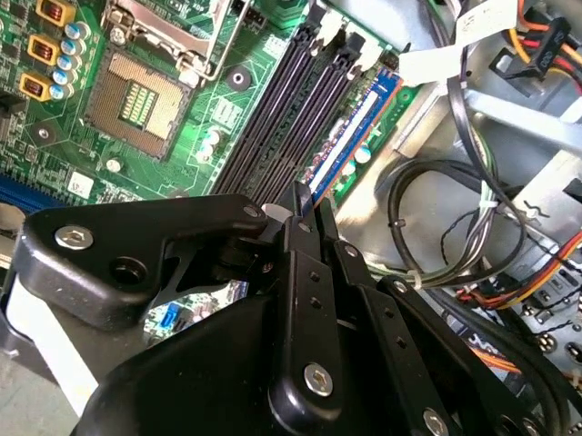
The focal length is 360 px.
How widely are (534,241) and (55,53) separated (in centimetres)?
23.4

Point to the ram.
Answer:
[350,136]

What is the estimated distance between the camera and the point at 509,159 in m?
0.20

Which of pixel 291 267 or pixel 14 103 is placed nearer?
pixel 291 267

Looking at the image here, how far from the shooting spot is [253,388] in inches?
2.50

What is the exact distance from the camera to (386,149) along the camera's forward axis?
201mm

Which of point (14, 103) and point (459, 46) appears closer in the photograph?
point (459, 46)

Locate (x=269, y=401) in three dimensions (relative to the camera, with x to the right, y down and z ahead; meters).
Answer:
(-0.004, 0.032, 0.062)

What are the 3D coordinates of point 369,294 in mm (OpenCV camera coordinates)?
(21, 21, 96)

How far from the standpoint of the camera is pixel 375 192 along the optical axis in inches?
8.49

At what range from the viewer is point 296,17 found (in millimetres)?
163

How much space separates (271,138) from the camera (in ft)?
0.60

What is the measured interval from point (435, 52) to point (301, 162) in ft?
0.26

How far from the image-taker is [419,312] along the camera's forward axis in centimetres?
10.6

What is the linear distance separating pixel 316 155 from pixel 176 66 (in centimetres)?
8.0

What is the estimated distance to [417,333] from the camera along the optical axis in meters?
0.10

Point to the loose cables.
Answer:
(436, 219)

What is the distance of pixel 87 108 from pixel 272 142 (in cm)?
9.3

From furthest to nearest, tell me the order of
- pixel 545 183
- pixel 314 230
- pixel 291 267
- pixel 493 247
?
pixel 493 247, pixel 545 183, pixel 314 230, pixel 291 267
